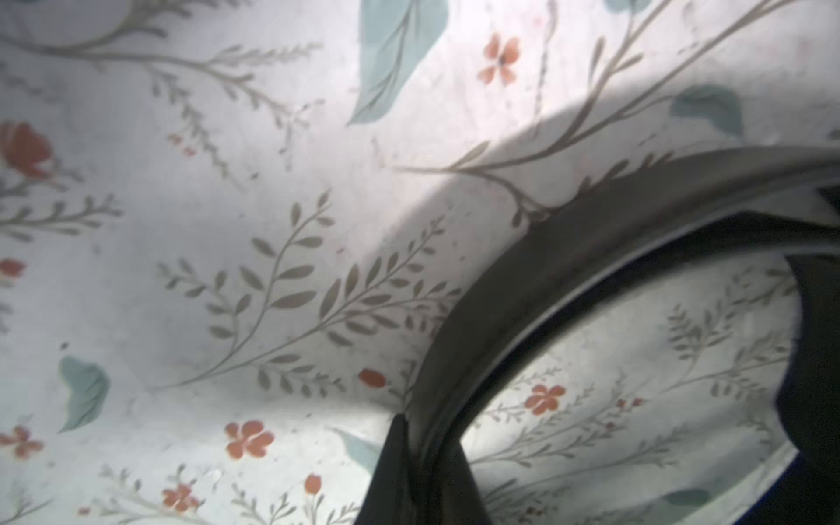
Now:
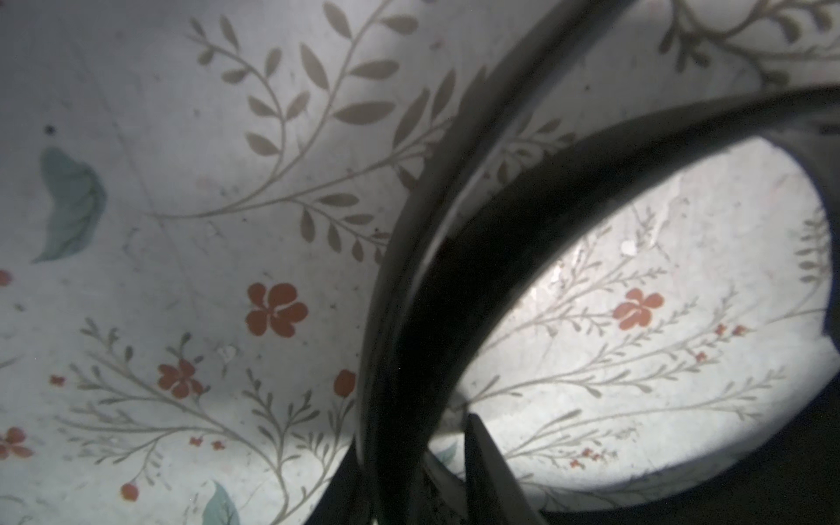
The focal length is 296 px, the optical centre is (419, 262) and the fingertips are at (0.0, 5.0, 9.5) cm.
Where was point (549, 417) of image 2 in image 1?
[491, 487]
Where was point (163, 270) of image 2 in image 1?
[158, 424]
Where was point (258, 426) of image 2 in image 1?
[248, 524]
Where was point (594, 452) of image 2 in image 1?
[537, 509]
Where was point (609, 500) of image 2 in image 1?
out of view
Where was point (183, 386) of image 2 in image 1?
[183, 503]
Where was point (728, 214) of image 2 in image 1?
[602, 322]
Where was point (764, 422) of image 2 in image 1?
[682, 467]
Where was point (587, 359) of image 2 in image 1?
[512, 441]
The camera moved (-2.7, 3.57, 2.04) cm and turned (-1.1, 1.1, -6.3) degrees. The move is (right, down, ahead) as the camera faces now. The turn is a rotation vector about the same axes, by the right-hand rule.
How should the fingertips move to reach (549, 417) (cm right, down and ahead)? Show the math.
Match in image 1: (491, 487)
Lens distortion: small
Without the rotation = (491, 487) rotated by (1.1, -1.1, 6.3) degrees = (460, 483)
Disparity in x = 460 - 549 = -89 px
Pixels from centre = 460 - 419 = 41 px
Depth = (focal length * move right - pixels from centre * move ahead) / disparity = (296 * (-2.7) - 41 * 2.04) / (-89) = (-799.2 - 83.64) / (-89) = -882.84 / (-89) = 9.9 cm
Right of the camera: about 4.4 cm
Down from the camera: about 4.9 cm
Offset = (right, down, depth) - fingertips = (4.4, 4.9, 9.9) - (0.0, 5.0, 9.5) = (4.4, -0.1, 0.4) cm
Would the fingertips close on that exact spot? maybe
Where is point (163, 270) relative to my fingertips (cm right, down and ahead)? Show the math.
Match in image 1: (158, 424)
Lens distortion: small, but non-square pixels can throw off triangulation
Estimated depth: about 7.4 cm
Right of the camera = (x - centre x) * depth / focal length = (163 - 419) * 7.4 / 296 = -6.4 cm
Down from the camera = (y - centre y) * depth / focal length = (270 - 262) * 7.4 / 296 = 0.2 cm
Offset = (right, down, depth) - fingertips = (-6.4, 0.2, 7.4) - (0.0, 5.0, 9.5) = (-6.4, -4.8, -2.1) cm
Would the fingertips close on that exact spot? no
